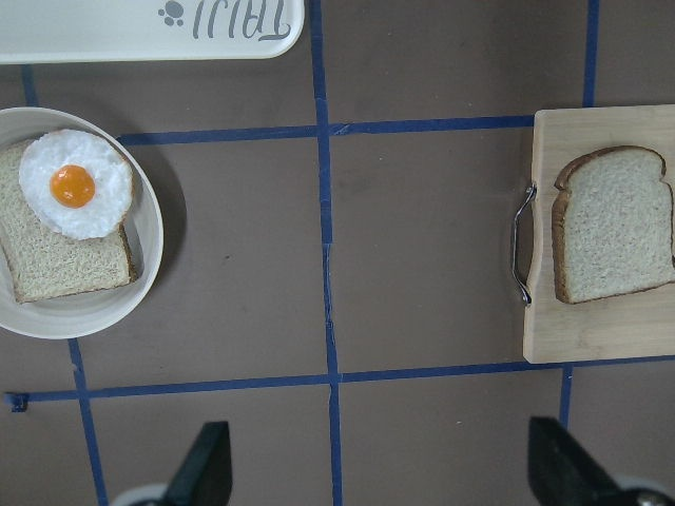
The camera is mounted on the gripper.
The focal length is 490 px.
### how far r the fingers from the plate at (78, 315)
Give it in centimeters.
It's 37.5 centimeters.

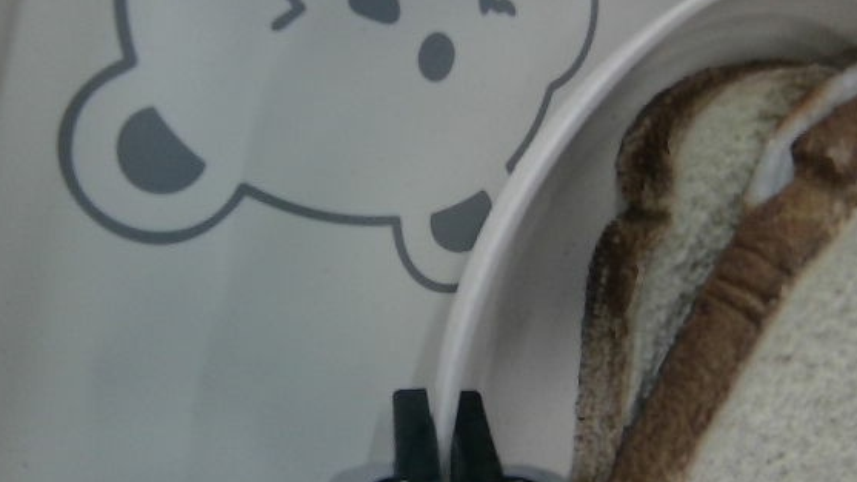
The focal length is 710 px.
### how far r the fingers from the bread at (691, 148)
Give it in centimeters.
It's 8.4 centimeters.

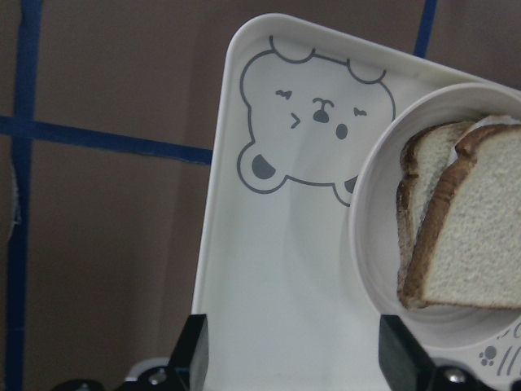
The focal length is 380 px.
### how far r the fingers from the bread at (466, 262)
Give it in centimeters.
It's 17.7 centimeters.

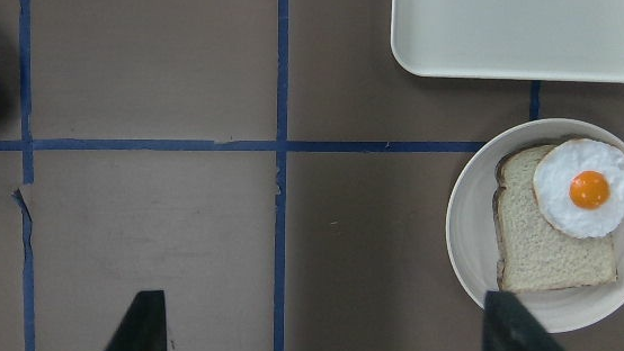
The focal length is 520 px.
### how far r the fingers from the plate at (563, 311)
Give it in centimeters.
It's 43.5 centimeters.

